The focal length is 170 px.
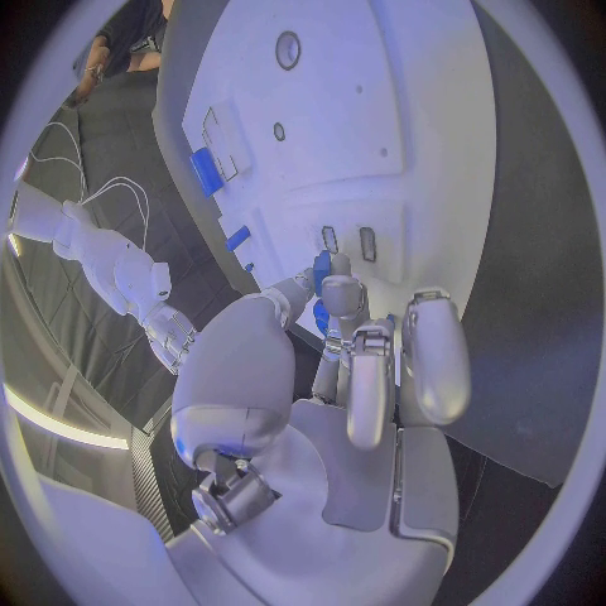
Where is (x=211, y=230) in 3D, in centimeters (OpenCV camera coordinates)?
(-28.5, -17.9, 45.8)

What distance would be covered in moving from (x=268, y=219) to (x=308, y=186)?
8.8 centimetres

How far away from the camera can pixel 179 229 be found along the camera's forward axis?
851mm

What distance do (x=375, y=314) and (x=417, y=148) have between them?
13.2cm

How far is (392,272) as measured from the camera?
0.390ft

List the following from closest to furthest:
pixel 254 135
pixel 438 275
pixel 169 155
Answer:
1. pixel 438 275
2. pixel 254 135
3. pixel 169 155

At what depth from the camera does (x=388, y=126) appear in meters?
0.07

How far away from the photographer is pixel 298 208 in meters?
0.16

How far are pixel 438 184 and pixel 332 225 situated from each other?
8.3cm

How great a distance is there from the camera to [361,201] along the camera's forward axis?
0.11 metres

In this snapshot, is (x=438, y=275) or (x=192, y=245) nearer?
(x=438, y=275)

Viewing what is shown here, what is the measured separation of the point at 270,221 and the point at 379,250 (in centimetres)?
14.1

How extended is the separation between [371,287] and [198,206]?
0.50 m

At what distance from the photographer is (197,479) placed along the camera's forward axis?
651mm

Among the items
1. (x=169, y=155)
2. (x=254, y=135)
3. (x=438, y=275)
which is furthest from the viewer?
(x=169, y=155)

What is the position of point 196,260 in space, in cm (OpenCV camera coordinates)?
(-73.0, -23.4, 100.1)

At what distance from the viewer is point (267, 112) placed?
0.343ft

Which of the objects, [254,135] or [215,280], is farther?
[215,280]

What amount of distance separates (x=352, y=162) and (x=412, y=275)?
0.254 feet

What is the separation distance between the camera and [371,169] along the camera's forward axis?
0.280 ft

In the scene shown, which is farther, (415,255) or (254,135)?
(254,135)

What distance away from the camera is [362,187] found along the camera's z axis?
0.338 feet

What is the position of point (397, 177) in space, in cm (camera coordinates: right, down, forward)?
(5.4, -6.0, 8.3)
